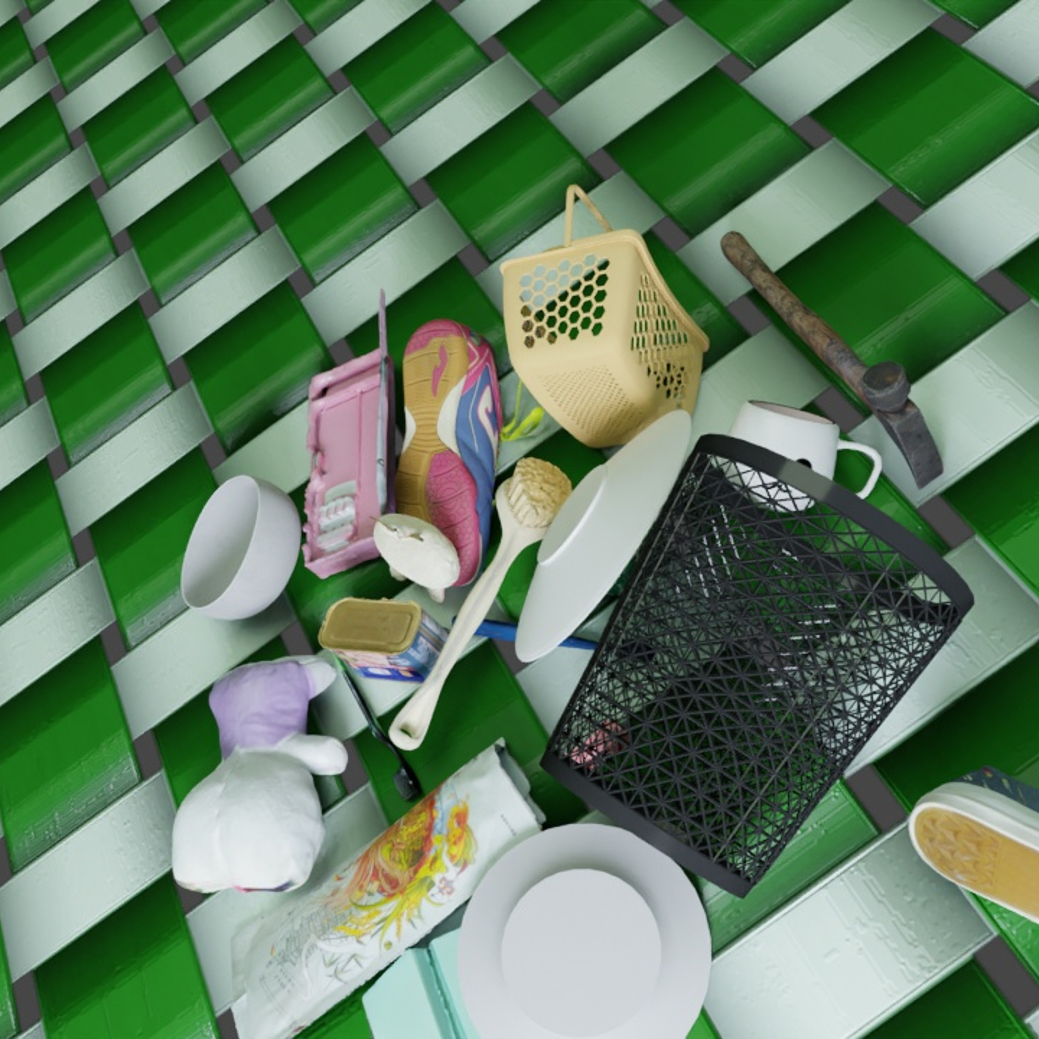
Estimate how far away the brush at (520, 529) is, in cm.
108.0
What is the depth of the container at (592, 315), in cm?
111.8
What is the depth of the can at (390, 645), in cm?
111.1
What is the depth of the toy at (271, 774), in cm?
107.9
